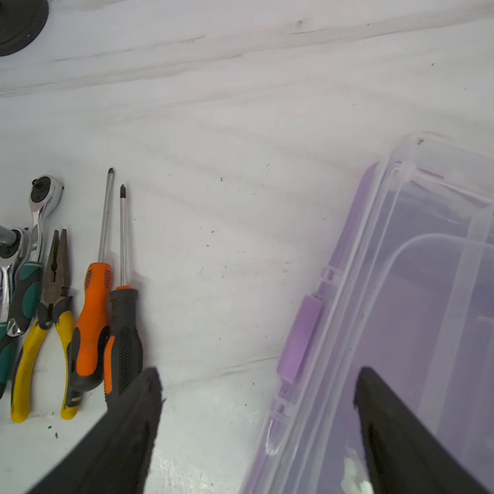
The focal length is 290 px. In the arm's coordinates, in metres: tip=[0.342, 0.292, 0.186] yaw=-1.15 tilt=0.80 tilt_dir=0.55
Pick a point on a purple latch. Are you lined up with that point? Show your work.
Purple latch: pixel (301, 339)
Spot straight below the gripper: (280, 348)
Gap right in the image ≈ 0.017 m
Gap up in the image ≈ 0.010 m
Image right, in the arm's axes = (cos(yaw), sin(yaw)) = (cos(-1.15), sin(-1.15)) = (0.408, -0.913)
Image up, in the arm's axes = (-sin(yaw), cos(yaw)) = (0.913, 0.408)
Move = gap right × image right + gap up × image up = 0.017 × (0.408, -0.913) + 0.010 × (0.913, 0.408) = (0.016, -0.011) m
New position = tip + move = (0.342, 0.292) + (0.016, -0.011) = (0.358, 0.281) m
Distance to move = √(0.016² + (-0.011)²) = 0.019 m
Lined up (within 0.02 m)? 0.019 < 0.02, so yes
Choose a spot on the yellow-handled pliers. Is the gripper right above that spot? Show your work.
Yellow-handled pliers: pixel (41, 332)
Spot straight below the gripper: (280, 348)
Gap right in the image ≈ -0.223 m
Gap up in the image ≈ 0.013 m
Image right, in the arm's axes = (cos(yaw), sin(yaw)) = (cos(-1.15), sin(-1.15)) = (0.408, -0.913)
Image up, in the arm's axes = (-sin(yaw), cos(yaw)) = (0.913, 0.408)
Move = gap right × image right + gap up × image up = -0.223 × (0.408, -0.913) + 0.013 × (0.913, 0.408) = (-0.079, 0.209) m
New position = tip + move = (0.342, 0.292) + (-0.079, 0.209) = (0.263, 0.501) m
Distance to move = √((-0.079)² + 0.209²) = 0.223 m
Lined up (within 0.02 m)? 0.223 ≥ 0.02, so no
